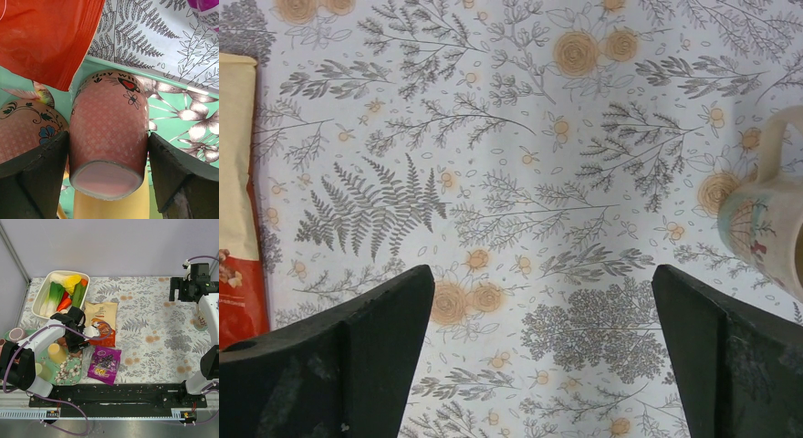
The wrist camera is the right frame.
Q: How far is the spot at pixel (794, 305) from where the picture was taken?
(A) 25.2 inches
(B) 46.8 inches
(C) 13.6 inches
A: C
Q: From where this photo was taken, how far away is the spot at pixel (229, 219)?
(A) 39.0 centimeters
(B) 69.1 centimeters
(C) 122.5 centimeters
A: A
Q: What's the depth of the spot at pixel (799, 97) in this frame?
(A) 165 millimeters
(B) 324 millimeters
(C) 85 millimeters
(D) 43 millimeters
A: B
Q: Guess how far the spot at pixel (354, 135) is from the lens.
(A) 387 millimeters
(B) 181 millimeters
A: A
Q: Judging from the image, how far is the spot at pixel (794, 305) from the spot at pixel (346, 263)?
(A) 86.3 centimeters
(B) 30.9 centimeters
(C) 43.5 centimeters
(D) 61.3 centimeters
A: C
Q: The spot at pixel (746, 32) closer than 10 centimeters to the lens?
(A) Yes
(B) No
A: B
